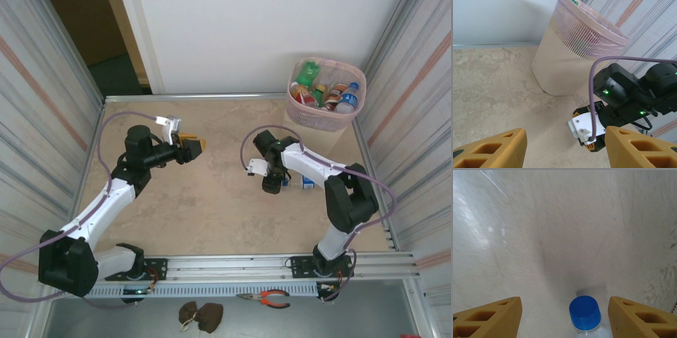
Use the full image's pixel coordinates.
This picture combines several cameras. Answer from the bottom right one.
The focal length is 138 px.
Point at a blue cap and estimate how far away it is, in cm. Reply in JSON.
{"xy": [585, 313], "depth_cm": 13.1}
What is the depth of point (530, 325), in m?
0.174
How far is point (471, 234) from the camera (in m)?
0.114
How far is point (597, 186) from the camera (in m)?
0.111
